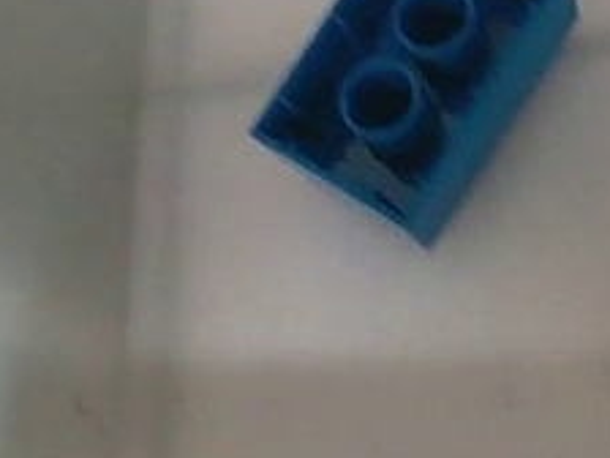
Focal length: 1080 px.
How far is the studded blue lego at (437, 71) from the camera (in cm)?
17.5
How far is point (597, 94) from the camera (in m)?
0.181
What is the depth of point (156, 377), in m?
0.193
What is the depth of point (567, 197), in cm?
17.8
